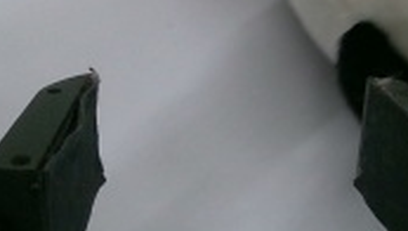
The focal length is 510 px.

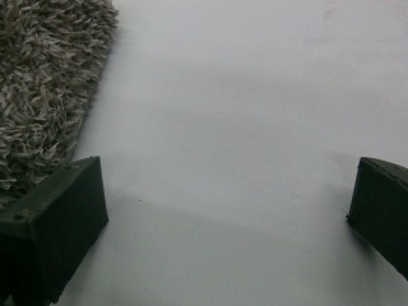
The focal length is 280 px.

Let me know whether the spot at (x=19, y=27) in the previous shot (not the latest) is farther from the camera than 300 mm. No
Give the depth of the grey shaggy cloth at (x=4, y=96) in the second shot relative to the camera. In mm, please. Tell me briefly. 89 mm.
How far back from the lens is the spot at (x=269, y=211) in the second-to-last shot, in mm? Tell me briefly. Maybe 170 mm.
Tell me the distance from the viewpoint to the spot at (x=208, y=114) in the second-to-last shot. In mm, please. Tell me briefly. Approximately 183 mm.
